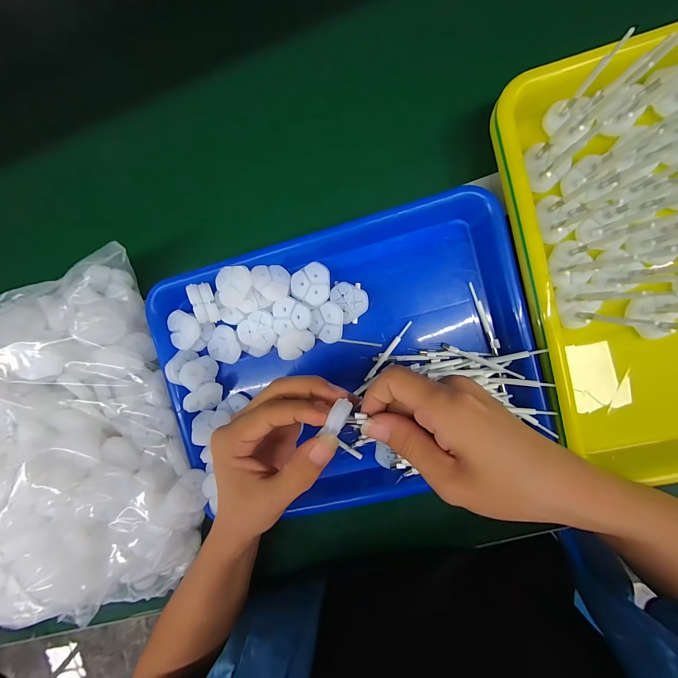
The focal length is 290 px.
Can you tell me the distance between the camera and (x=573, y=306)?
9.65 inches

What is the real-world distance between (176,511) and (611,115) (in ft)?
1.617

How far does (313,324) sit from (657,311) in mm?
275

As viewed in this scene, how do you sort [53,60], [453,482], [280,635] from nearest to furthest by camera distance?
[453,482], [280,635], [53,60]

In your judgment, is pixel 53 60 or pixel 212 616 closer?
pixel 212 616

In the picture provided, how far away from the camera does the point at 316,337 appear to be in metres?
0.282

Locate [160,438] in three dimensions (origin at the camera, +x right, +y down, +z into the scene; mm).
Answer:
(-168, 94, 278)

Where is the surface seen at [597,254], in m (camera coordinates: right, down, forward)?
(0.215, -0.070, 0.245)

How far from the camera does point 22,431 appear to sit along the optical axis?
0.785ft

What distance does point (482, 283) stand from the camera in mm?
270

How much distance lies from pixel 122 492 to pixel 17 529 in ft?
0.217

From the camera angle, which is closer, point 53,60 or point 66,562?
point 66,562

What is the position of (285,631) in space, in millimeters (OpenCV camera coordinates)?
(-44, 244, 245)

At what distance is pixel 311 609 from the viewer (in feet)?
0.892

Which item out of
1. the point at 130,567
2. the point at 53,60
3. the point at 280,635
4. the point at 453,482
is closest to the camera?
the point at 453,482

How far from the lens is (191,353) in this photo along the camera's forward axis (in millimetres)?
294

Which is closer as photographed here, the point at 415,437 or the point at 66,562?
the point at 415,437

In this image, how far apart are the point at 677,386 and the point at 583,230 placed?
10.60 inches

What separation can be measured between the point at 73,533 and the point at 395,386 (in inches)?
11.64

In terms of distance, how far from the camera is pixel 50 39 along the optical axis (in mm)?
375

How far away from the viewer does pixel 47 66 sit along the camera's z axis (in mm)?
378

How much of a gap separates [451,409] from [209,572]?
0.233 meters

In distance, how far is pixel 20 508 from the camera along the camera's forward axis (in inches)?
8.81
